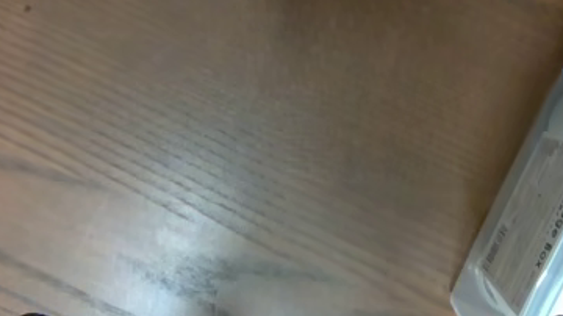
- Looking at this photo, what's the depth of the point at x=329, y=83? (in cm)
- 27.9cm
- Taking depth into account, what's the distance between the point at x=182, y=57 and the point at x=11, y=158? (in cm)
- 11.3cm
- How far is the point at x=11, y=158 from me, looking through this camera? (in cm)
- 28.6cm
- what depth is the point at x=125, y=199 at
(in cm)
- 29.1cm
